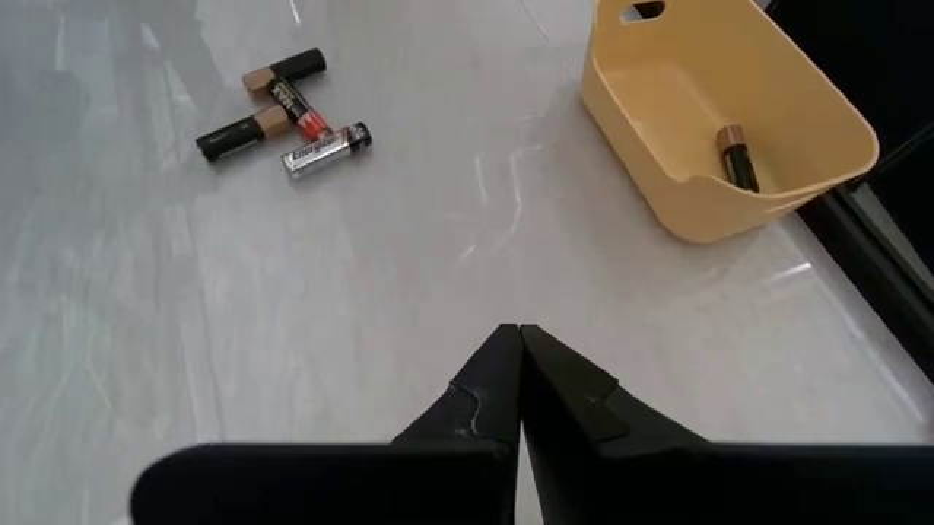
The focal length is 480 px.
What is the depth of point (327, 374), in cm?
21.0
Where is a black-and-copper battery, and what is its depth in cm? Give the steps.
Pixel: (264, 124)
Edges: (202, 151), (288, 115)
Size in pixels = √((288 - 202)² + (151 - 115)²) = 93 px
True size ≈ 4.9 cm
Distance from the camera = focal length × true size / size in pixels = 480 × 4.9 / 93 = 25.3 cm
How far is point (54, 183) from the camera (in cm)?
24.0
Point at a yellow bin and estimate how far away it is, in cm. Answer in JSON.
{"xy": [698, 70], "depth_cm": 31.4}
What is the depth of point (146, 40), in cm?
29.2
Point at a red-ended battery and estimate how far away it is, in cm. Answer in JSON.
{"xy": [302, 115], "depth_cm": 26.3}
